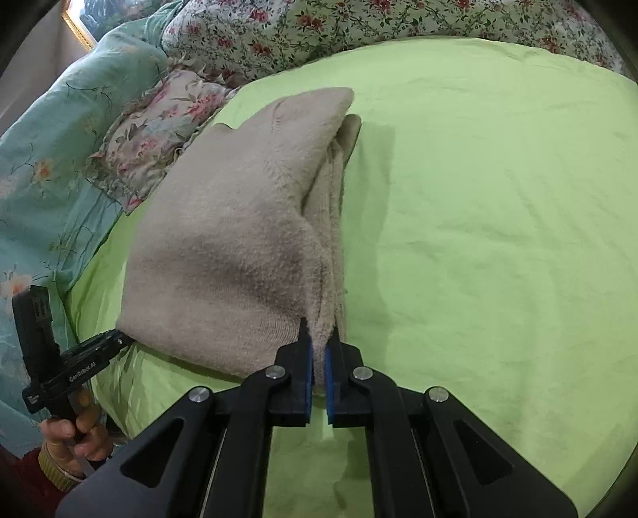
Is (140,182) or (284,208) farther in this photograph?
(140,182)

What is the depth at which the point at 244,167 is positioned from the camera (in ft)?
0.490

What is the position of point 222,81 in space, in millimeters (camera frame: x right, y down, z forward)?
(-253, -482, 486)

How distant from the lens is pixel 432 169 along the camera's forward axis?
16.2cm

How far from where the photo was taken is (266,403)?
0.211 feet

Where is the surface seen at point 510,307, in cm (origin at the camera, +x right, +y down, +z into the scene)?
(10.0, 2.3, 9.6)

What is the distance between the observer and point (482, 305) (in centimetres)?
10.5

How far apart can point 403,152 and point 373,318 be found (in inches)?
5.59

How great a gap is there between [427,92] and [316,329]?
283 mm

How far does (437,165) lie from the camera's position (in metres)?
0.162

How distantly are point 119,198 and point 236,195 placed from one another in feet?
1.986

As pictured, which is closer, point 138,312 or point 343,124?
point 138,312

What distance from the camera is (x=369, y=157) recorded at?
0.645ft

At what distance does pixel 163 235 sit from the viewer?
16.1 cm

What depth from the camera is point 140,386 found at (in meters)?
0.172

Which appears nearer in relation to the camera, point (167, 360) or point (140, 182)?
point (167, 360)

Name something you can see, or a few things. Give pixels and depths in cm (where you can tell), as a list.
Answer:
- garment (223, 259): 13.0 cm
- green sheet (499, 199): 12.6 cm
- teal blanket (40, 159)

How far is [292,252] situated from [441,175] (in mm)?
126
